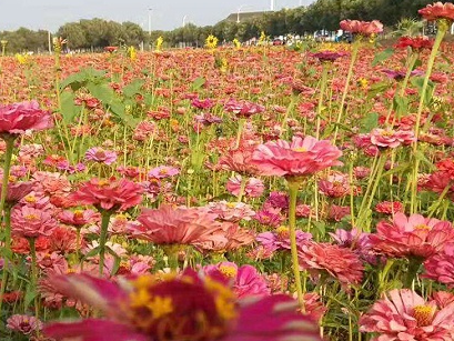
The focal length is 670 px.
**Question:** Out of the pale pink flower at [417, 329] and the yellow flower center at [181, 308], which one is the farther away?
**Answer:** pale pink flower

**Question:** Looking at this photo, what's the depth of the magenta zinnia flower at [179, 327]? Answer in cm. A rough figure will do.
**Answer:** 23

